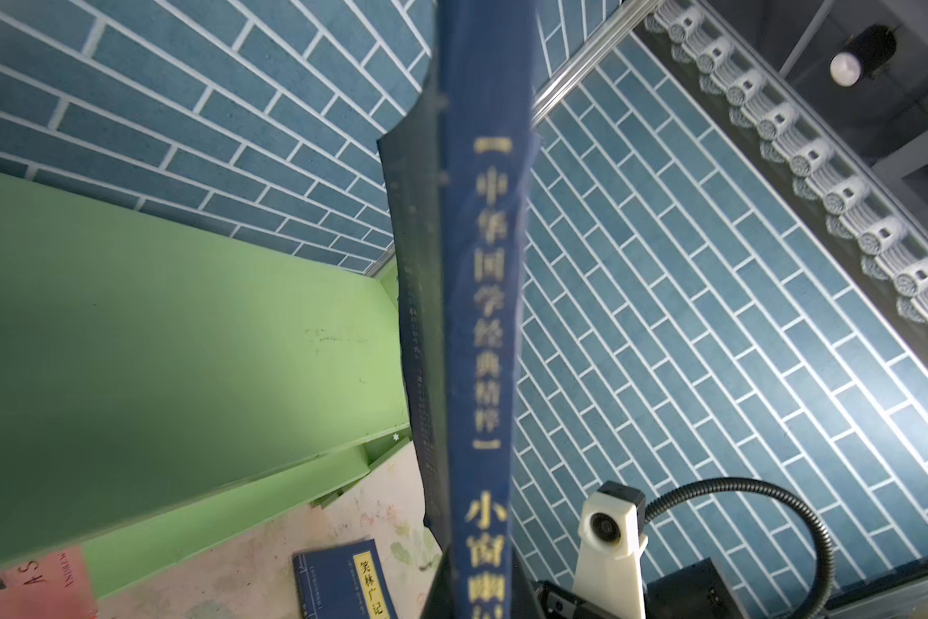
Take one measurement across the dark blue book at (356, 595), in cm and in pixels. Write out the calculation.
True size ≈ 12.4 cm
Edges: (302, 606), (387, 590)
Size in the image = √((387 - 302)² + (606 - 590)²) = 86 px
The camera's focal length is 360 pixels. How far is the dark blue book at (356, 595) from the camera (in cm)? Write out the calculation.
Depth = focal length × true size / size in the image = 360 × 12.4 / 86 = 51.9 cm
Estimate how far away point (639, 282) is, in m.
0.706
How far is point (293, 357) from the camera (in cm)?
29.0
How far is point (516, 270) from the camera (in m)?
0.045
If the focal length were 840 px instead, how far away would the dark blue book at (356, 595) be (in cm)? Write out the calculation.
Depth = focal length × true size / size in the image = 840 × 12.4 / 86 = 121.1 cm
